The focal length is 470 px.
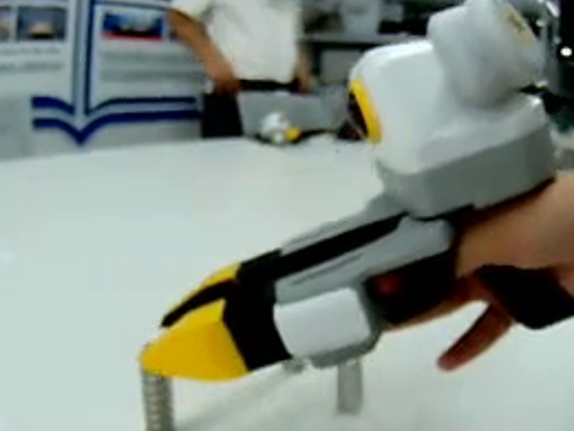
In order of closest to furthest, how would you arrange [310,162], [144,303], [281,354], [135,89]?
1. [281,354]
2. [144,303]
3. [310,162]
4. [135,89]

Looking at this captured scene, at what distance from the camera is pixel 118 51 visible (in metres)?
2.197

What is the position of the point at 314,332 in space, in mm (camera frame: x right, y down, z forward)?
(10, 40, 158)

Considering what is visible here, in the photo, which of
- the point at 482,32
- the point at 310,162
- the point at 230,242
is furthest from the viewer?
the point at 310,162

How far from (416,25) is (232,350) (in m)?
2.465

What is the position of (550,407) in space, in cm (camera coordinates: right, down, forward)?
(17.5, 12.4, 25.5)

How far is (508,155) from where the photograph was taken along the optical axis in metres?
0.149

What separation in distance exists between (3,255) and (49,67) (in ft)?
6.206

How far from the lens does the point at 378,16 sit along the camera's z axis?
2545 mm

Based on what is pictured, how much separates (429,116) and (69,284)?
0.348m

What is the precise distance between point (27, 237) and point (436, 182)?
48.4cm

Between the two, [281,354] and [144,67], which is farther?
[144,67]

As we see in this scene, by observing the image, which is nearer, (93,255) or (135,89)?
(93,255)

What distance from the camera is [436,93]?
154 millimetres

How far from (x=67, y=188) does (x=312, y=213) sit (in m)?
0.401

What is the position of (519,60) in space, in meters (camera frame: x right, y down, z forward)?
(0.079, -0.053, 0.140)

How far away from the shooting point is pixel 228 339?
0.561 ft

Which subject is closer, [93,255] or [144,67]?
[93,255]

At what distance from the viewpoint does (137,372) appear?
10.82 inches

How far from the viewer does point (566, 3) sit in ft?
13.320

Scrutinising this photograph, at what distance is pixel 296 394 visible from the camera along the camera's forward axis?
270mm

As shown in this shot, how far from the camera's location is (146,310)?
35.4 cm

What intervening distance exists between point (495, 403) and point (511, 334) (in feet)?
0.344
